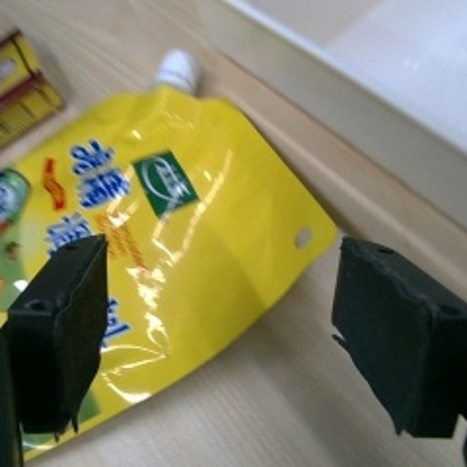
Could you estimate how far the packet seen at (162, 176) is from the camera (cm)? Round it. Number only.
18
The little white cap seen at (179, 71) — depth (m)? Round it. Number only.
0.20
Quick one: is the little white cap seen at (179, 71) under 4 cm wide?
yes
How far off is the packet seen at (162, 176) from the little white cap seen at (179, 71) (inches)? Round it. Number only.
2
